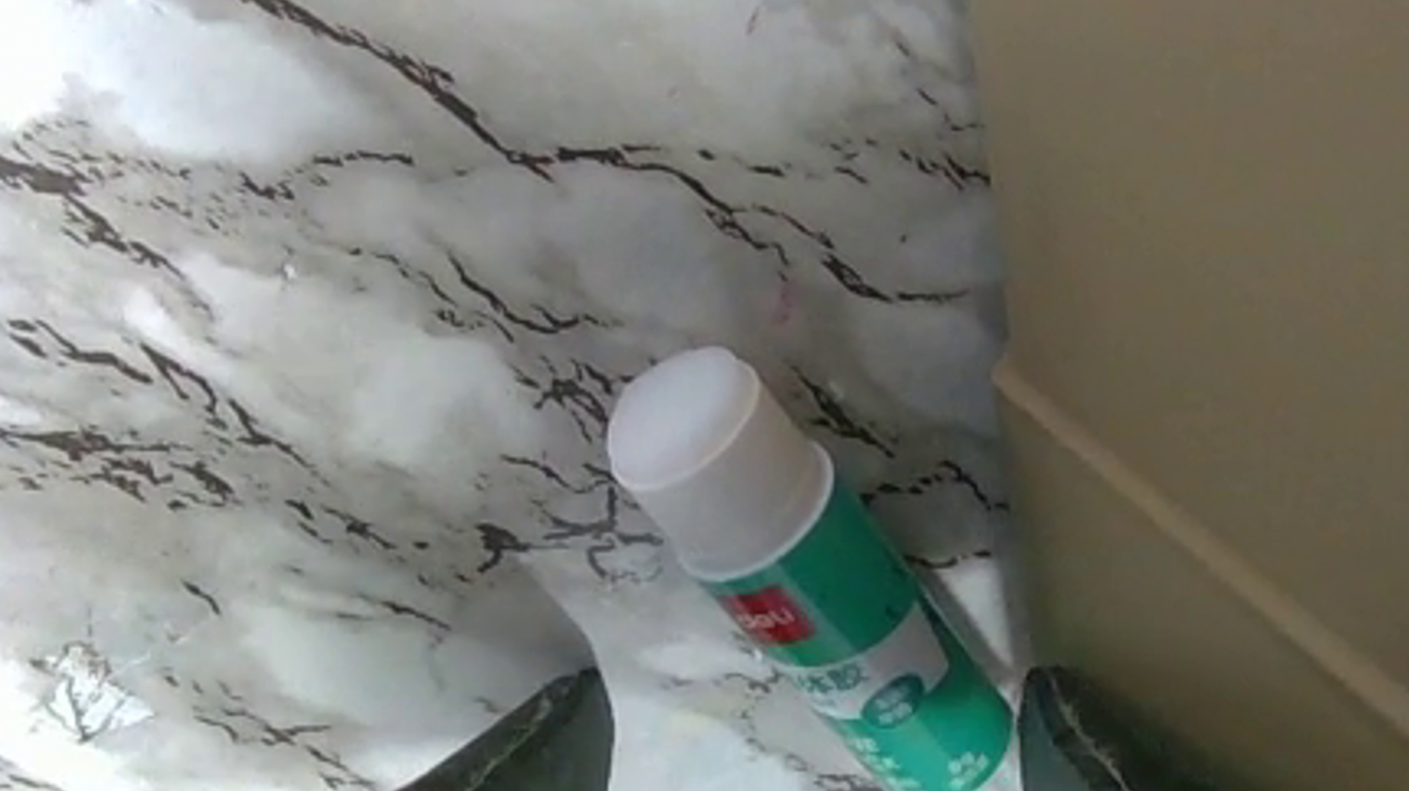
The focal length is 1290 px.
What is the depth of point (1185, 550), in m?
0.112
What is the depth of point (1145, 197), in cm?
10.1
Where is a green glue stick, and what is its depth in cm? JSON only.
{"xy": [756, 514], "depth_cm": 13.0}
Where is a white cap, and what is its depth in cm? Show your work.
Location: (704, 449)
Edge pixels: (640, 375), (786, 548)
Size in pixels = sqrt((786 - 640)^2 + (548 - 375)^2) = 226 px
True size ≈ 2.4 cm
Depth = focal length * true size / size in pixels = 1290 * 2.4 / 226 = 13.7 cm
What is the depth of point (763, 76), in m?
0.126
